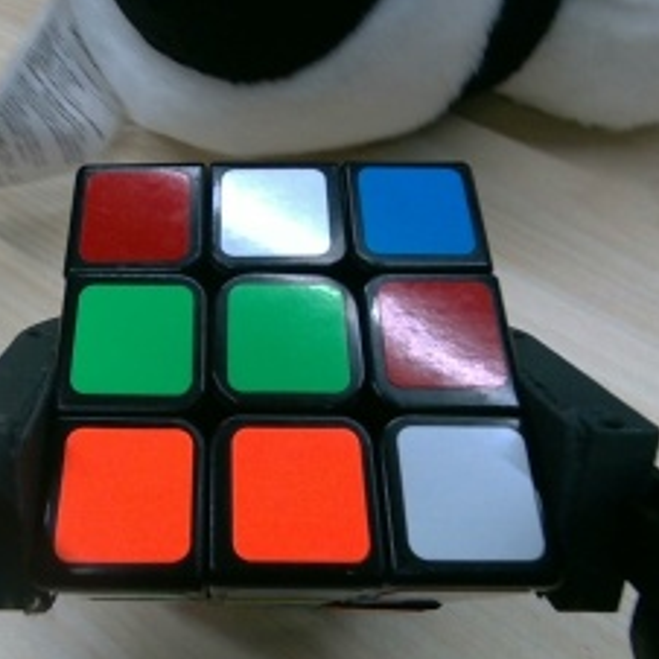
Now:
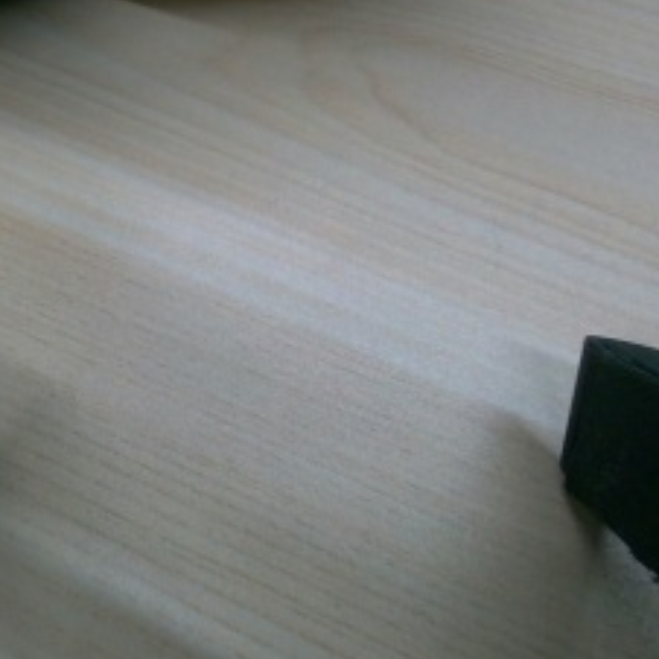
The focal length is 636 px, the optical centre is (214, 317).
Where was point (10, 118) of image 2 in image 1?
hidden
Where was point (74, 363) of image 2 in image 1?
hidden
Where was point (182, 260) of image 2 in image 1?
[584, 359]
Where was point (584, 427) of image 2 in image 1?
on the gripper
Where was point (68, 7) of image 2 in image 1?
[460, 137]
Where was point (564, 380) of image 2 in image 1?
out of view
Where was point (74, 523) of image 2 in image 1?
hidden
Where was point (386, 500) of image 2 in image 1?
out of view
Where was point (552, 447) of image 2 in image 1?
out of view
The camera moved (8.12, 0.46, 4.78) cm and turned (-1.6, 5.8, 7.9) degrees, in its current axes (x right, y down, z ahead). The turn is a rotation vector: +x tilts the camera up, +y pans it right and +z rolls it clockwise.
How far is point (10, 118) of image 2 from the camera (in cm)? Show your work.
Same point in image 1: hidden, so can't triangulate
Depth ~ 13.3 cm
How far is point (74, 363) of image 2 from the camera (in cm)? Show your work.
Same point in image 1: hidden, so can't triangulate
Depth ~ 10.7 cm
